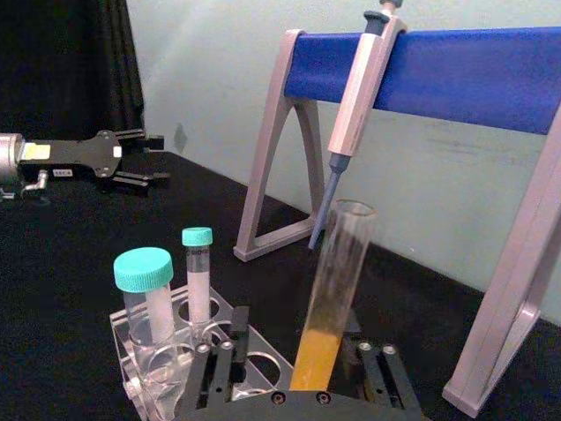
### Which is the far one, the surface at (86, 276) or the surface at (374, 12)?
the surface at (86, 276)

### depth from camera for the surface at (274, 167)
24.8 in

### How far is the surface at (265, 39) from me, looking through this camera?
22.2 in

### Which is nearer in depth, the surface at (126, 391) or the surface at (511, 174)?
the surface at (126, 391)

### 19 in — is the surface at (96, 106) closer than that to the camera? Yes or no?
no

